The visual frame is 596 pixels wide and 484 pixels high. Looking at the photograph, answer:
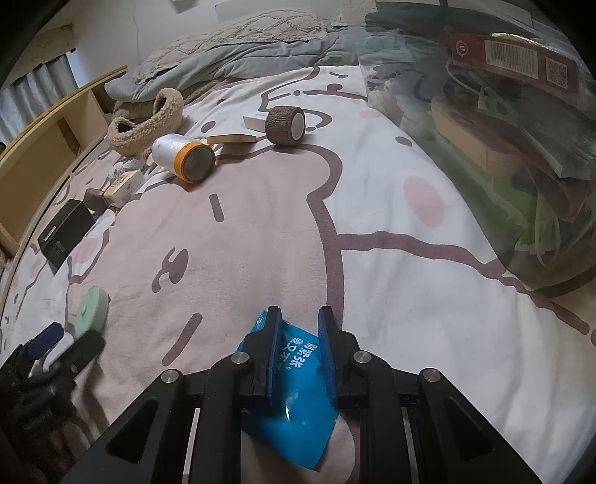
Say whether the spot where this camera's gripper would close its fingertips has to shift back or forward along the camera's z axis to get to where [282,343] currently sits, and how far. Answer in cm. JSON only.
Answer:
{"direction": "back", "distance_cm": 3.4}

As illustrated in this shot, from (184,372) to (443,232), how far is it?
166 mm

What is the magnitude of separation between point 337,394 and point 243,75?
75.4 cm

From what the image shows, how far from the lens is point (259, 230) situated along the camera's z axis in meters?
0.148

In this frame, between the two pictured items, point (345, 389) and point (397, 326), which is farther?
point (397, 326)

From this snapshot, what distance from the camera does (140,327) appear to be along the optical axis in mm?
116

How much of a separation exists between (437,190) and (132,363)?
233 mm

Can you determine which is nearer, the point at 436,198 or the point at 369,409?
the point at 369,409

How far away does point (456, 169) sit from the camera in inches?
5.43

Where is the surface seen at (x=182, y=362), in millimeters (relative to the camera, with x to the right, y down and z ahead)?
(-62, 56, 101)

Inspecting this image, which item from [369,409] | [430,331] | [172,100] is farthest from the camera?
[172,100]

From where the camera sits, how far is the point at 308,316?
10.8cm

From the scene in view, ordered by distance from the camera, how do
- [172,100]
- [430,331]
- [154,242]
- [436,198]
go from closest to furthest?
[430,331] → [436,198] → [154,242] → [172,100]

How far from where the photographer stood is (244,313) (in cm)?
11.5

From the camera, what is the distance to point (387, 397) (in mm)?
55

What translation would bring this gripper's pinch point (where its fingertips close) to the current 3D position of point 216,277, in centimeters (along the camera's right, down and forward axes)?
(-5.1, -2.4, 0.2)

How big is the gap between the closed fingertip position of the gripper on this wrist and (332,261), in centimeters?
3.8

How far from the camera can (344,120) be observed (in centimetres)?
23.5

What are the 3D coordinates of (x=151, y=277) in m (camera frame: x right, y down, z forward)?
(-0.106, 0.015, 0.139)

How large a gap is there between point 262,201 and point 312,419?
14.2 cm

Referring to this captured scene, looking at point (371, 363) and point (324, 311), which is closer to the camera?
point (371, 363)

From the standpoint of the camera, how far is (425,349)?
0.286 ft

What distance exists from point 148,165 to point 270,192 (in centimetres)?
25.9

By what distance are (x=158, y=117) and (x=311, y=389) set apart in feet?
1.208

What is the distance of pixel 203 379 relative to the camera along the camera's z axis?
0.222ft

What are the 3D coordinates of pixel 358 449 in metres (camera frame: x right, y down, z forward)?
(0.024, 0.080, 0.068)

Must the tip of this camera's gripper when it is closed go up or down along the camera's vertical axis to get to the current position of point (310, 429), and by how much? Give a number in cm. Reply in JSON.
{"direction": "down", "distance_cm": 3.1}
